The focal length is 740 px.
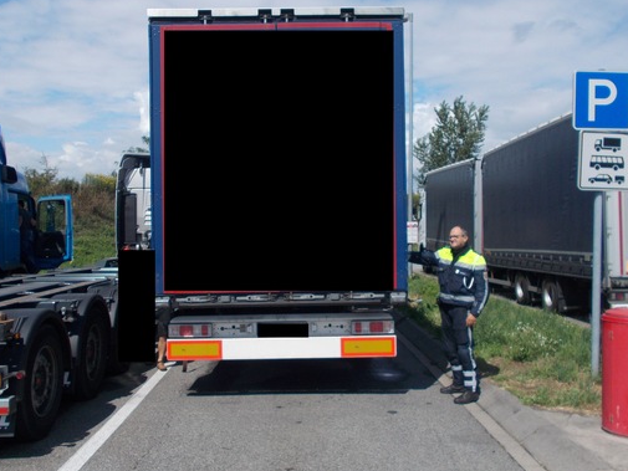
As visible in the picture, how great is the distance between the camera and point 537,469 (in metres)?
5.34

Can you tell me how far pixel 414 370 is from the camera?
906 cm

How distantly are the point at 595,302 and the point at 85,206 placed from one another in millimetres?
32704

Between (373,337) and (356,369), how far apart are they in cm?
198

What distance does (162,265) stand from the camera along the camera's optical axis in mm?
7318

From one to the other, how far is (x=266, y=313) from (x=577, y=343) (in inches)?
149

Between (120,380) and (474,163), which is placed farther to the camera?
(474,163)

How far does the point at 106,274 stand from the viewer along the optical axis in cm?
1052

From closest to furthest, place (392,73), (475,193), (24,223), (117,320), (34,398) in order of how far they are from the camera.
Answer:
(34,398) → (392,73) → (117,320) → (24,223) → (475,193)

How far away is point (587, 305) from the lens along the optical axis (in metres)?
14.0

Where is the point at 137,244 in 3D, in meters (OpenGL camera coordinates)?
(-3.01, -0.15, -12.69)

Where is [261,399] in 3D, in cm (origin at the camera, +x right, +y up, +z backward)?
(-53, -167, -758)

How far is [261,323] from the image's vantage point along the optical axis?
7307mm

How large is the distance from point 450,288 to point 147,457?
341cm

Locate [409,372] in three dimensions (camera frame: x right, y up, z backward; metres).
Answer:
(1.16, -1.65, -8.98)

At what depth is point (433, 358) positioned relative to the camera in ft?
31.9

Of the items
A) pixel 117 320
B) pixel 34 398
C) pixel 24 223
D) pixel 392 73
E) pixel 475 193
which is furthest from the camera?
pixel 475 193

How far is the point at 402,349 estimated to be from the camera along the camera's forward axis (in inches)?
418

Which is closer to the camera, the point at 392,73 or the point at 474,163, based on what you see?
the point at 392,73

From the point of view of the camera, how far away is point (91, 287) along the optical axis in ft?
28.7

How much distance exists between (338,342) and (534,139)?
28.8 feet

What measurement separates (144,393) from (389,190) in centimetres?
341
